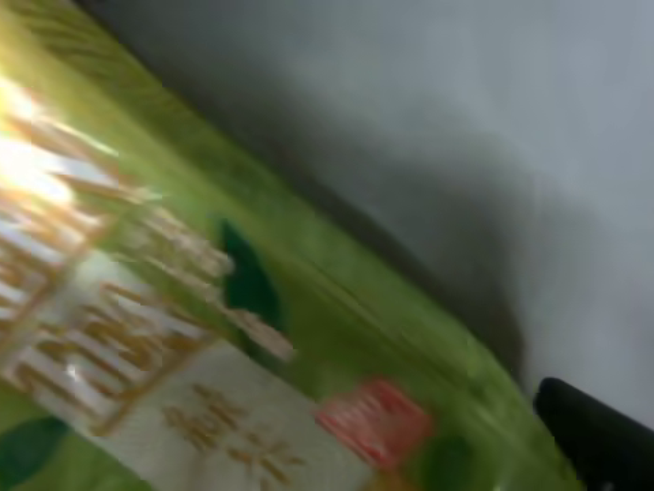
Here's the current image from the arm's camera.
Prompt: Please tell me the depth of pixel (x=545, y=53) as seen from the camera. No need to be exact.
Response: 8 centimeters

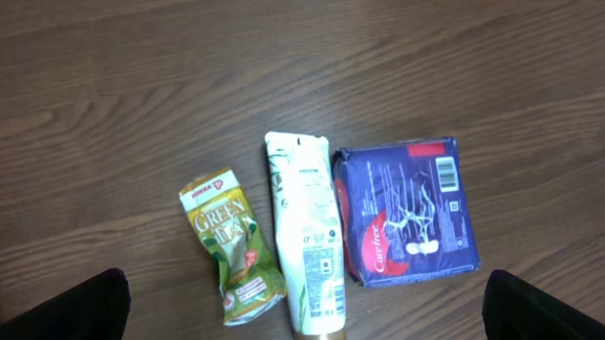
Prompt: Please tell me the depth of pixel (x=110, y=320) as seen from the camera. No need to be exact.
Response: 9 centimeters

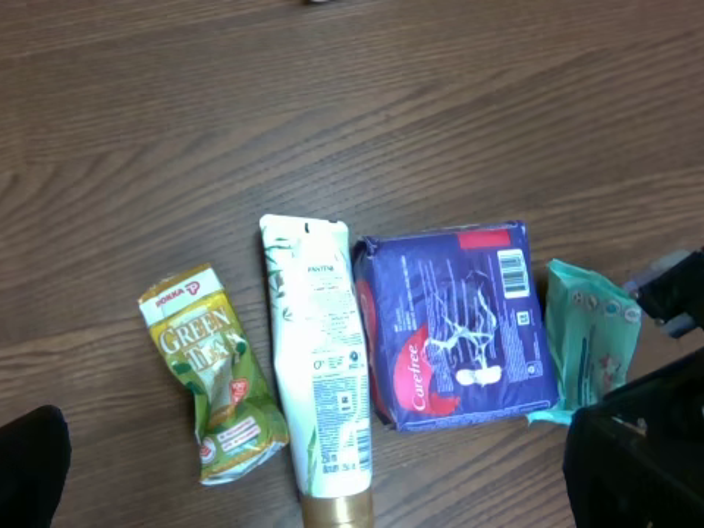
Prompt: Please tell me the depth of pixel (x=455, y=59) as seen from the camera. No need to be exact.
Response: 41 centimeters

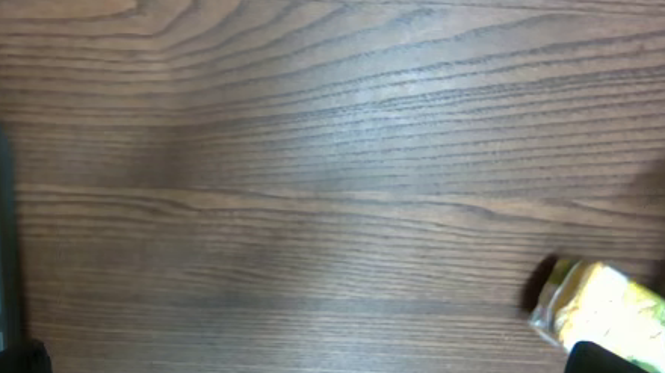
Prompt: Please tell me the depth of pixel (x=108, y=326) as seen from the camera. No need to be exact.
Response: 32 centimeters

